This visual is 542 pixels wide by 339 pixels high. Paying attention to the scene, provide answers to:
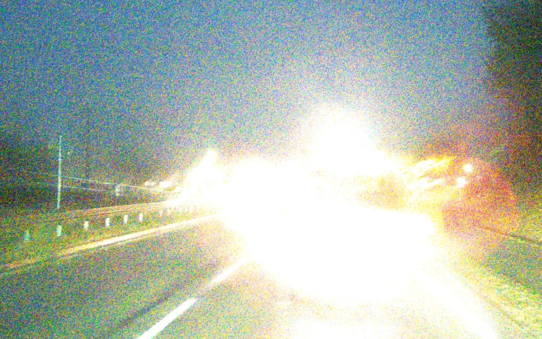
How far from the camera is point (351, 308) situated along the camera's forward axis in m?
9.04

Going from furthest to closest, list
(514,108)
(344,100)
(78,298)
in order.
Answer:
(514,108) → (78,298) → (344,100)

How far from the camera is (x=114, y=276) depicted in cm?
1296

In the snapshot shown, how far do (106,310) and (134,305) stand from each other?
1.82 feet

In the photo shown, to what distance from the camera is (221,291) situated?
438 inches

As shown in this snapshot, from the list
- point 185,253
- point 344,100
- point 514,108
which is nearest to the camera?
point 344,100

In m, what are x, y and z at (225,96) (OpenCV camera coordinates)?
(-0.43, -0.67, 7.36)

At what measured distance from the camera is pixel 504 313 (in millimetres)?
8760

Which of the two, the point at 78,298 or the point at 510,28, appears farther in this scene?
the point at 510,28

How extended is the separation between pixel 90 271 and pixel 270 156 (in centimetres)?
591

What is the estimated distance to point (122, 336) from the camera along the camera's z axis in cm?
791

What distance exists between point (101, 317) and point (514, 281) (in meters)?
5.97

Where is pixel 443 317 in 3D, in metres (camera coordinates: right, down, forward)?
(2.06, 1.69, 8.88)

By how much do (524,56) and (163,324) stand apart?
22.8 m

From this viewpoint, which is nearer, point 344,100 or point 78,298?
point 344,100

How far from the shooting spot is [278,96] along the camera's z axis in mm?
7587

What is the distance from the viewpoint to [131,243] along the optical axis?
20.5 meters

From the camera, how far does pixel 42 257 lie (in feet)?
49.9

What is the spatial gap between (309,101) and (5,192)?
31.3 m

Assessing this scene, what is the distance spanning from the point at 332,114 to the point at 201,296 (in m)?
3.29

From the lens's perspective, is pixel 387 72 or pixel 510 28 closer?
pixel 387 72

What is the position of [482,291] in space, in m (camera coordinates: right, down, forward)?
(2.98, 1.64, 10.45)

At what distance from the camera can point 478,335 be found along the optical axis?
7939 mm
